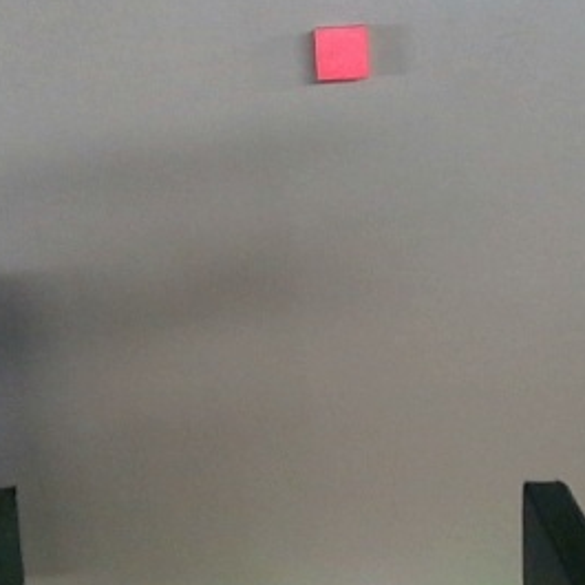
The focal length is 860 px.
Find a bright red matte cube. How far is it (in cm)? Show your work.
Pixel: (341, 47)
Edge pixels: (340, 28), (344, 81)
Apparent size = sqrt((344 - 340)^2 + (81 - 28)^2) = 53 px
True size: about 3.6 cm
Distance from the camera = focal length * true size / apparent size = 860 * 3.6 / 53 = 58.4 cm
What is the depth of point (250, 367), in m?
0.664
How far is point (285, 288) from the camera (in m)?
0.648
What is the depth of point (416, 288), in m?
0.644
